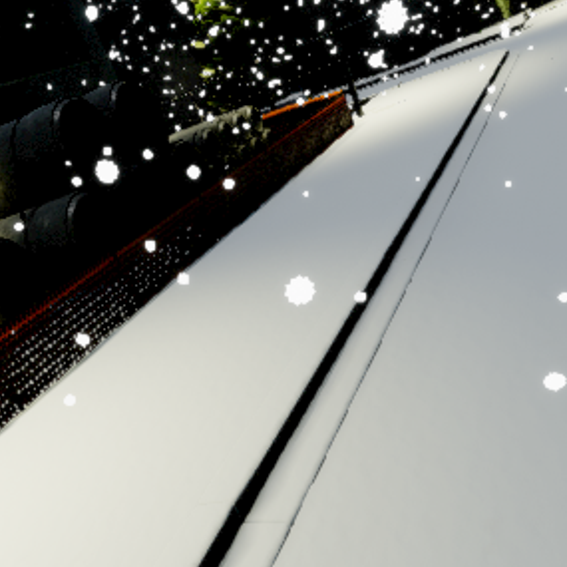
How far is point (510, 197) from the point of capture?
31.8 ft

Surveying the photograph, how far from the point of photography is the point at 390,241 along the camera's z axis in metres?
9.02

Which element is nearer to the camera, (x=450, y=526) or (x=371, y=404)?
(x=450, y=526)

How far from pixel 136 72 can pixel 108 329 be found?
133 feet

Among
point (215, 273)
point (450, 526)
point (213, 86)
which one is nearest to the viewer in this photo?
point (450, 526)

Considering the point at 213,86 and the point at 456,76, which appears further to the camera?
the point at 213,86

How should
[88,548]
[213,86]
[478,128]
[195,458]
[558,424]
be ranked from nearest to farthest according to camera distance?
1. [558,424]
2. [88,548]
3. [195,458]
4. [478,128]
5. [213,86]

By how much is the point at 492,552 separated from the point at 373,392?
2424mm

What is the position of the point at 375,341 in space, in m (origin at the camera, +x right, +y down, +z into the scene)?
(0.99, 0.64, 6.73)

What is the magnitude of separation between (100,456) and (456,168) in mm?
8780

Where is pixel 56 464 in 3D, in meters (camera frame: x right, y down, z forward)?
(-2.33, 1.88, 6.47)

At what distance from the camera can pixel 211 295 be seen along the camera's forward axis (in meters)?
10.0

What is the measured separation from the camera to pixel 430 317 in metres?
6.93

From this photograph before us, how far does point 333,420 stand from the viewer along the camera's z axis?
219 inches

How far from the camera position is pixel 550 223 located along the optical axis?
26.7 feet

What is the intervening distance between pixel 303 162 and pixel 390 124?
10.4 feet

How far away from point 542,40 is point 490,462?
25.1 m

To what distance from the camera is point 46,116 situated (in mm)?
14352

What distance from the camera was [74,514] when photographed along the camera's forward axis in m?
5.37

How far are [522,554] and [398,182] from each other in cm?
936

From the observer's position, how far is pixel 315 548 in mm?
4187

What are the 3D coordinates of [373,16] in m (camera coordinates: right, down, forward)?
(5.26, -14.86, 39.17)

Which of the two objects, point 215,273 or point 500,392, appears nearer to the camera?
point 500,392
